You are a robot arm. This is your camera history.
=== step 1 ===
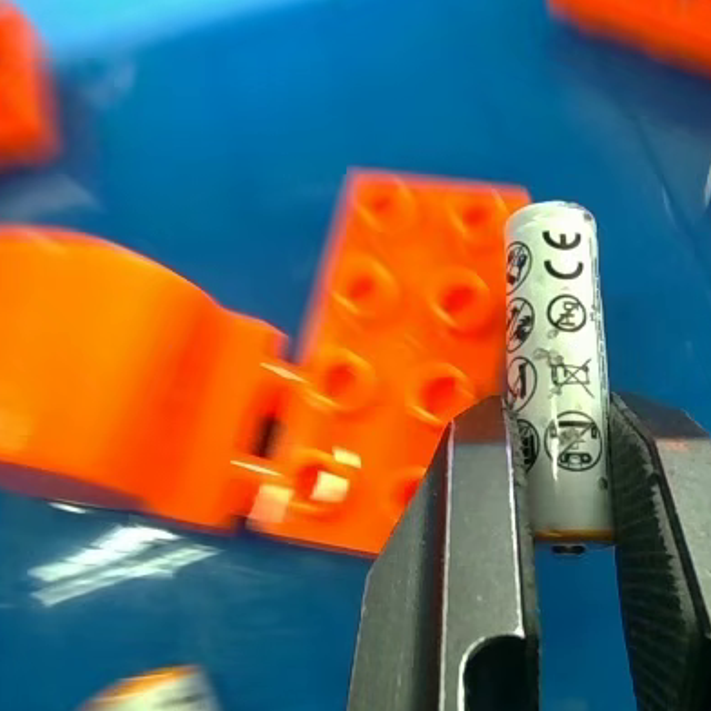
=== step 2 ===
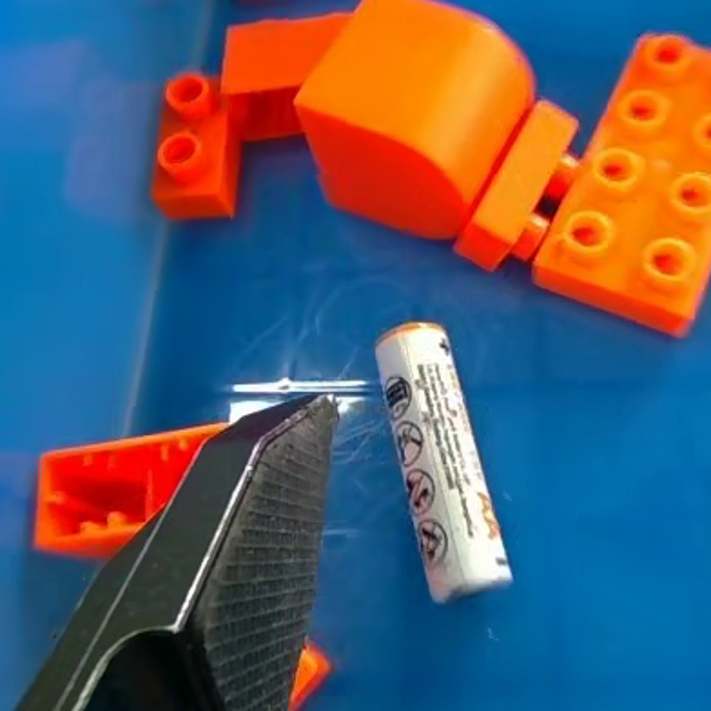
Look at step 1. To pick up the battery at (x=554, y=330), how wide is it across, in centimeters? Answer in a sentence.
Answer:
It's about 1.4 centimeters across.
